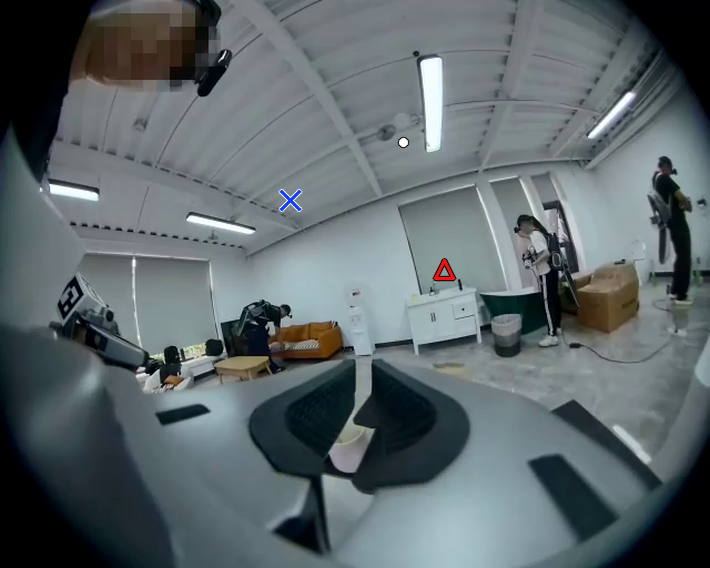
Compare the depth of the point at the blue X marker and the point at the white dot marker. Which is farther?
I think the point at the blue X marker.

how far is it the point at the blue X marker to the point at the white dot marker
Best guess: 2.07 m.

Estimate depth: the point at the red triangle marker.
Depth: 2.75 m.

